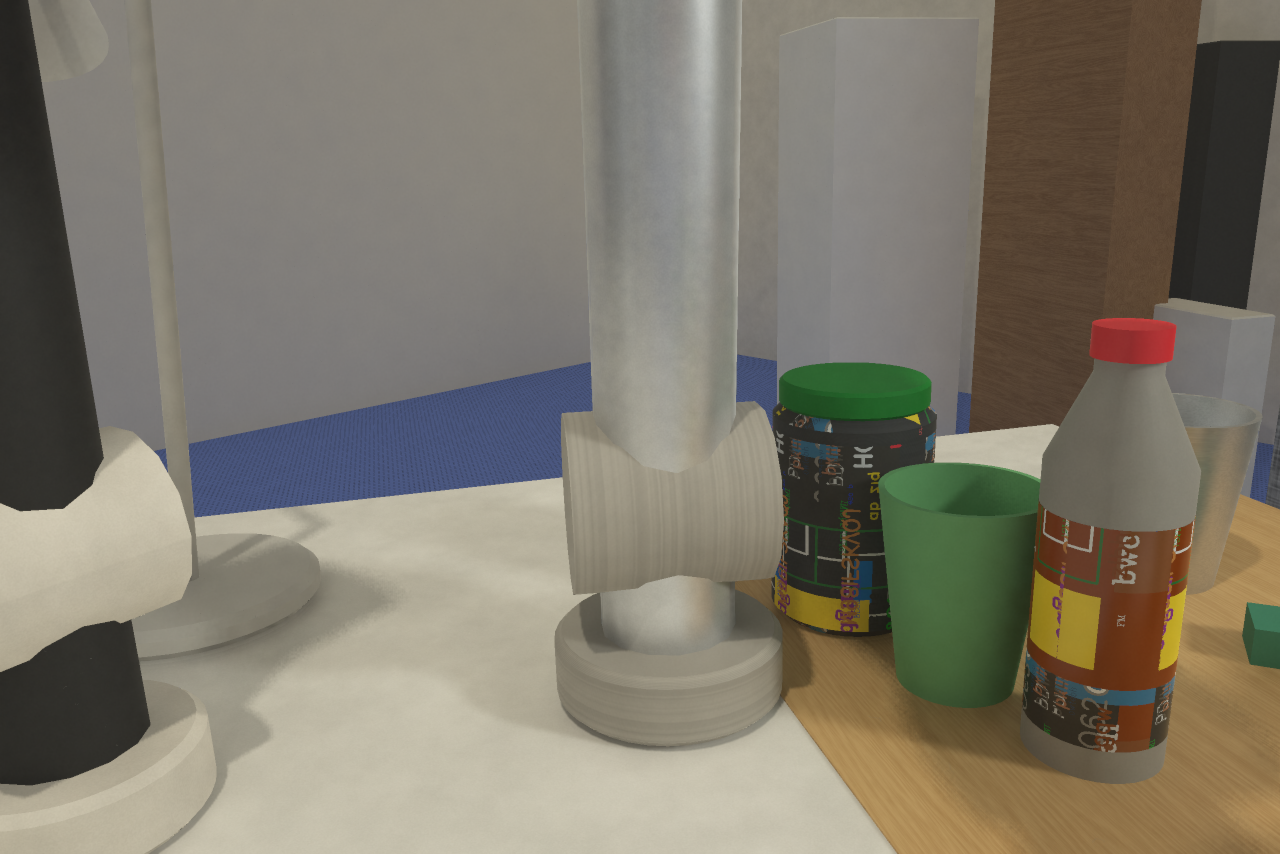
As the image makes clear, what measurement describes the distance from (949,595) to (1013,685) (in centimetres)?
7.0

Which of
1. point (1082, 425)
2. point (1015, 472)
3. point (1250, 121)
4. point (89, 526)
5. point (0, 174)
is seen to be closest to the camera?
point (0, 174)

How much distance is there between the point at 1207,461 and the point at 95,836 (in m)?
0.566

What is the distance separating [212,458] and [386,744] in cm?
297.4

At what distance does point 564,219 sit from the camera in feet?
13.840

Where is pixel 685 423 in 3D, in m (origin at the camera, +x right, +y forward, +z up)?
(0.020, 0.426, 0.002)

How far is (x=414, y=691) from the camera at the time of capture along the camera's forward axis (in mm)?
504

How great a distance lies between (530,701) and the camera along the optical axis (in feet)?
1.613

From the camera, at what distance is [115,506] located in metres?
0.376

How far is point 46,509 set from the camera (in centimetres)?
35.9

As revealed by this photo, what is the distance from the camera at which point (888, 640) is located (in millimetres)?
539

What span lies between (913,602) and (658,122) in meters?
0.249

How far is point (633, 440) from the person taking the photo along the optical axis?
431 mm

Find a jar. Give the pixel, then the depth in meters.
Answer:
[838, 487], 0.517 meters

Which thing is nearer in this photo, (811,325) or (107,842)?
(107,842)

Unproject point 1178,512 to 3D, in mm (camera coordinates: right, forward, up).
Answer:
(209, 383, -33)

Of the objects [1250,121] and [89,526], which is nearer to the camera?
[89,526]

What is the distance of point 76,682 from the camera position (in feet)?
1.238
